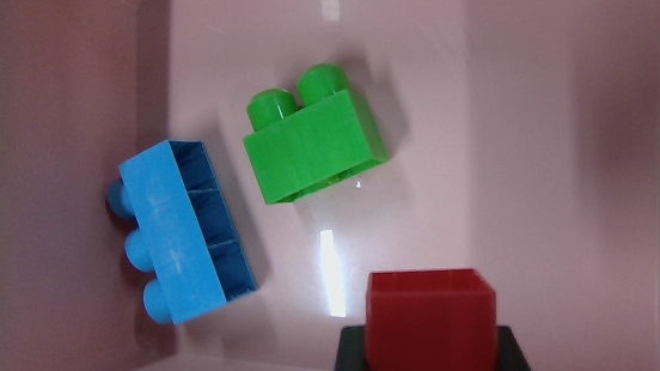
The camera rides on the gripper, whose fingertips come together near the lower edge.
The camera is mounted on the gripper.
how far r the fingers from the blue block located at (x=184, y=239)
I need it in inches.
approx 7.4 in

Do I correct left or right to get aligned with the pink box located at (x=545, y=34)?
Right, judging by the image.

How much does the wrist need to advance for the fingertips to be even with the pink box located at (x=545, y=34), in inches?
The pink box located at (x=545, y=34) is 5.4 in ahead.

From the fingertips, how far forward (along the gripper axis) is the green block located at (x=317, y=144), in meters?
0.128 m more.

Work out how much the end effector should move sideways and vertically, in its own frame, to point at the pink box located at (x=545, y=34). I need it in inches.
Aligning the claw with the pink box located at (x=545, y=34) in the gripper's frame takes 2.7 in right and 4.2 in up.

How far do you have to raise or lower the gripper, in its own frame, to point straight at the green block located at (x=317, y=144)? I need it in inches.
For the arm to point straight at the green block located at (x=317, y=144), its up/down shift in gripper coordinates is 2.0 in up.

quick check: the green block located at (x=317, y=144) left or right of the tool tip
Left, judging by the image.

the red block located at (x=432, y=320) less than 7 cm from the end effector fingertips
Yep

